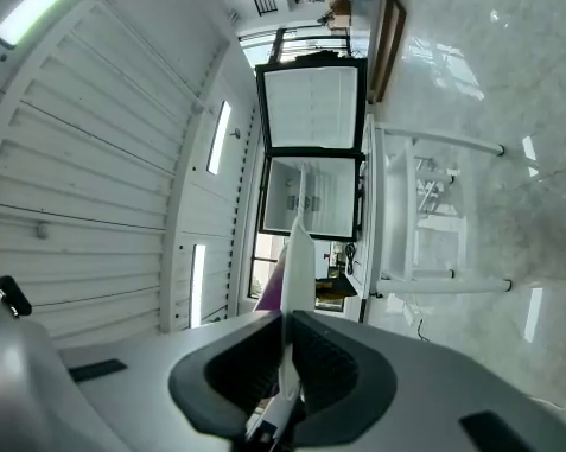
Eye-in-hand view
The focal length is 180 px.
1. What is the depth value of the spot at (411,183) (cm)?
It's roughly 70.3 centimetres from the lens.
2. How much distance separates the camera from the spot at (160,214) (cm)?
The depth is 205.1 centimetres.
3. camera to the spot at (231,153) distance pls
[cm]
It's 354.8 centimetres away.
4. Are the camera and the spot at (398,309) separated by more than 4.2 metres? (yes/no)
No
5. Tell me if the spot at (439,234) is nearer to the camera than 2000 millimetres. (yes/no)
Yes
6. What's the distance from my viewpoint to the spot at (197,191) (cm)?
Roughly 268.0 centimetres from the viewpoint.
